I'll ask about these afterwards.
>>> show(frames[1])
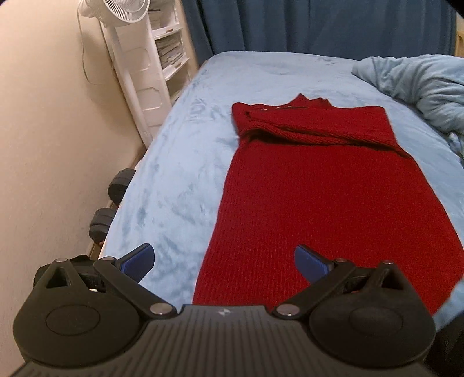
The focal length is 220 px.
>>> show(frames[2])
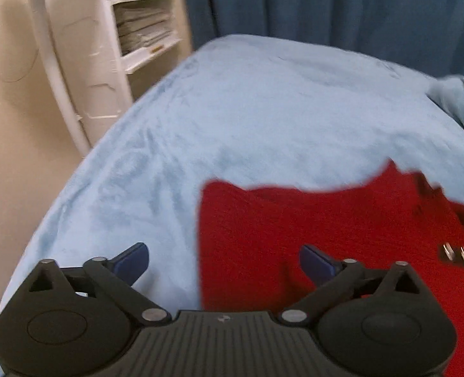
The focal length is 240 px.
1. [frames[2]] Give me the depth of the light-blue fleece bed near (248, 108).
I'd say 413 mm.
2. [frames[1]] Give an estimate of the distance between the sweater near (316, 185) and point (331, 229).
Looks like 97 mm.
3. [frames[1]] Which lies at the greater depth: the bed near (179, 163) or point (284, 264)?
The bed near (179, 163), I'd say.
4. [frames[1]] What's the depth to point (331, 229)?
Somewhere near 321 mm.
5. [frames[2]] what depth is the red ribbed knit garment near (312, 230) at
195 mm, roughly.
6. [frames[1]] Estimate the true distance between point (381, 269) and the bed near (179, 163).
The distance is about 457 mm.
